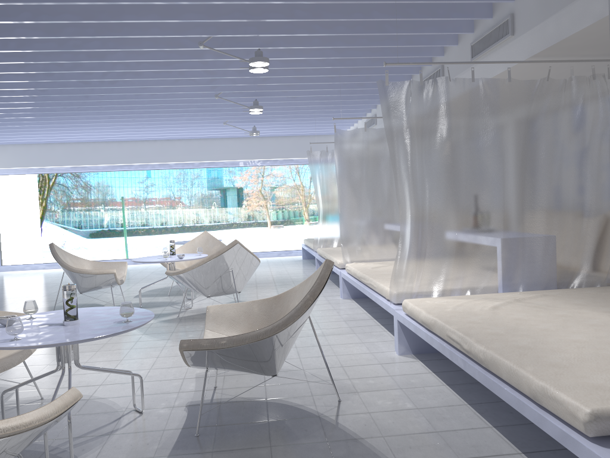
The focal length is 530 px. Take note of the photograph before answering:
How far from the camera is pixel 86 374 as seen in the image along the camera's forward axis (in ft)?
11.4

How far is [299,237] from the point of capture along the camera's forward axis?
1259 centimetres

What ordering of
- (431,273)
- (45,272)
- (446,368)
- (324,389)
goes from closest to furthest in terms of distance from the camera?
(324,389)
(446,368)
(431,273)
(45,272)

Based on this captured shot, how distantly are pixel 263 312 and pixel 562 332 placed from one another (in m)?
1.58

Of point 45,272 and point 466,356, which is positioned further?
point 45,272

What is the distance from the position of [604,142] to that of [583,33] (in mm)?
888

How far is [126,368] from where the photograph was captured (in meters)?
3.55

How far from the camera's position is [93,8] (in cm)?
386

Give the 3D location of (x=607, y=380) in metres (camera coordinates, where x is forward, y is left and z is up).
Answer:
(1.81, -1.04, -0.52)

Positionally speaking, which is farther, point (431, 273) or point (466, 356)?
point (431, 273)

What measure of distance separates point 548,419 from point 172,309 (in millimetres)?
4470

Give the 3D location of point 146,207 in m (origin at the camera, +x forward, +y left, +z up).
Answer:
(12.20, 3.65, 0.49)

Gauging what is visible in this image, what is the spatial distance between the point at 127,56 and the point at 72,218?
26.6 ft

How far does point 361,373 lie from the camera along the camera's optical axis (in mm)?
3250

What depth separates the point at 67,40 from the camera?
4512 millimetres

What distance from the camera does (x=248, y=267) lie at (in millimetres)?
5110

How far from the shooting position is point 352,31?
4.42m

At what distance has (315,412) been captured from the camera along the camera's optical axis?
2666 mm

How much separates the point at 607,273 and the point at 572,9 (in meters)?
1.81

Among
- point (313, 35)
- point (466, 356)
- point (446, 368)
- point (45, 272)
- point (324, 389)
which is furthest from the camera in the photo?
point (45, 272)

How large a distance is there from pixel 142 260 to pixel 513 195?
372 centimetres

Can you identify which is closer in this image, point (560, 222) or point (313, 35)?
point (560, 222)

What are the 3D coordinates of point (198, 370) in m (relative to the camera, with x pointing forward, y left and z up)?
(3.46, 0.70, -0.92)
